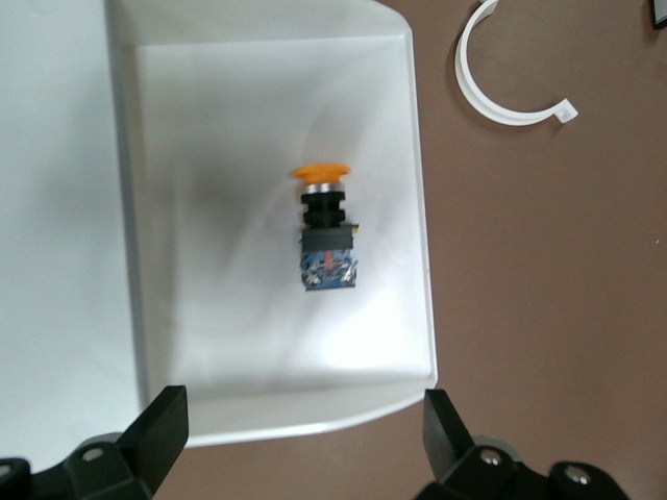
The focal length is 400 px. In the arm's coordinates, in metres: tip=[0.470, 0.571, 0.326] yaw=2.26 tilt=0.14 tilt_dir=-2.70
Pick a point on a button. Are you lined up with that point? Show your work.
Button: pixel (325, 229)
Going straight down, the gripper lands at: (313, 340)
Error right in the image ≈ 0.009 m
Error up in the image ≈ 0.075 m
Image right, in the arm's axes = (cos(yaw), sin(yaw)) = (cos(2.26), sin(2.26)) = (-0.636, 0.772)
Image up, in the arm's axes = (-sin(yaw), cos(yaw)) = (-0.772, -0.636)
Move = error right * image right + error up * image up = 0.009 * (-0.636, 0.772) + 0.075 * (-0.772, -0.636) = (-0.064, -0.041) m
New position = tip + move = (0.470, 0.571) + (-0.064, -0.041) = (0.406, 0.530) m
Length of the move = sqrt((-0.064)^2 + (-0.041)^2) = 0.076 m
Lined up (within 0.02 m)? 0.076 >= 0.02, so no
